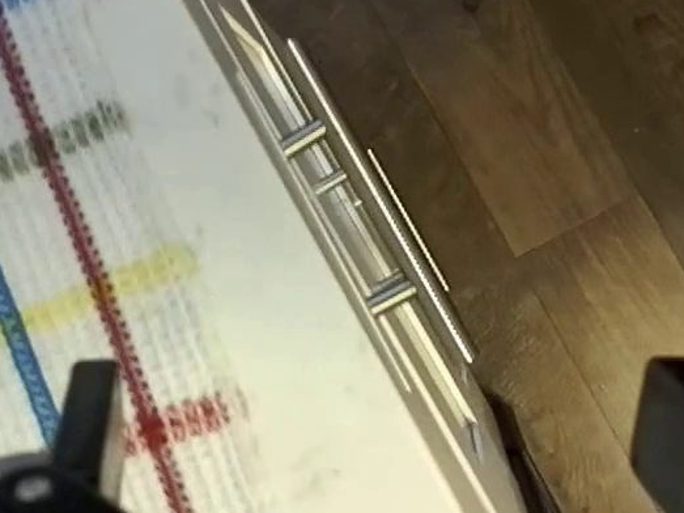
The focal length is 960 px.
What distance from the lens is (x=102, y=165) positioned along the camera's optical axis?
0.271 meters

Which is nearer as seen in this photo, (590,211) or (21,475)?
(21,475)

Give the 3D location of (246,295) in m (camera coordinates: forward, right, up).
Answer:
(0.268, -0.027, -0.011)

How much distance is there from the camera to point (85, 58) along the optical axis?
271 mm

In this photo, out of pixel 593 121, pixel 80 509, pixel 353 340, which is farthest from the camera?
pixel 593 121

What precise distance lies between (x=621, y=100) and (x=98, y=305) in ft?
3.210

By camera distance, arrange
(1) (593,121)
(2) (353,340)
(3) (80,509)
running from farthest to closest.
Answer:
(1) (593,121), (2) (353,340), (3) (80,509)

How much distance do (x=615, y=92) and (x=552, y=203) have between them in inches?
5.51

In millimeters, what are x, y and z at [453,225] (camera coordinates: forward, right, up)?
(1172, 128, 35)

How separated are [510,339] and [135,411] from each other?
0.937 meters

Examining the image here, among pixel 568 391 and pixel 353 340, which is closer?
pixel 353 340

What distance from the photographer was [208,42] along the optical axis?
26.9 cm

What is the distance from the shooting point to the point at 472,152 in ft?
3.831

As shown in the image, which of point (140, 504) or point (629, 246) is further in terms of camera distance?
point (629, 246)

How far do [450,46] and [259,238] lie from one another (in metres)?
0.941

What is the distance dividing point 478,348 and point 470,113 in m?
0.278

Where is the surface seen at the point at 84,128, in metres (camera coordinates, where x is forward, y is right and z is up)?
(0.271, -0.074, 0.037)

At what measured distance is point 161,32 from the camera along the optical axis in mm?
269

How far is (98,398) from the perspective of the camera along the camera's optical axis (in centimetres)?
13.6

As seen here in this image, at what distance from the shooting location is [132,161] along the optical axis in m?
0.270

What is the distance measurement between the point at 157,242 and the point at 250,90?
2.10 inches

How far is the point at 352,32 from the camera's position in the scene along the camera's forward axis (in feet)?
3.851

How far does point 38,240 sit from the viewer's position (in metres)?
0.273
